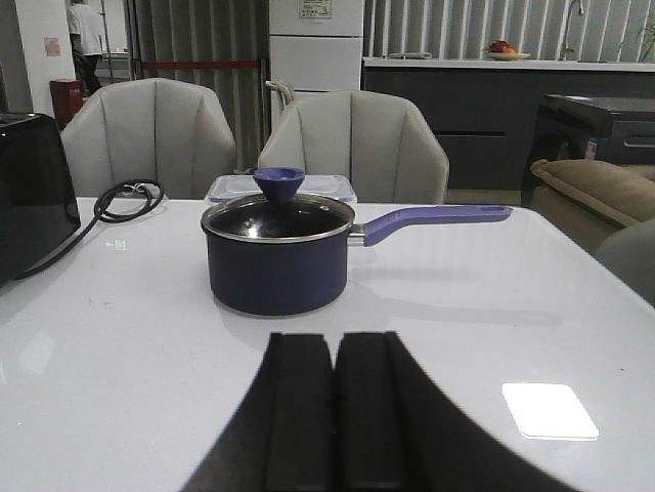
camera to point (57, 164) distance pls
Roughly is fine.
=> Roughly 69 cm.
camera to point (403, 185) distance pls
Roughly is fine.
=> Roughly 133 cm.
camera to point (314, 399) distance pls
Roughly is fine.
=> Roughly 9 cm.
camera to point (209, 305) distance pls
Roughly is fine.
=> Roughly 56 cm.
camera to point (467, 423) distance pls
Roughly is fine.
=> Roughly 8 cm.
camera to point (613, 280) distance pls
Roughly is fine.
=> Roughly 65 cm.
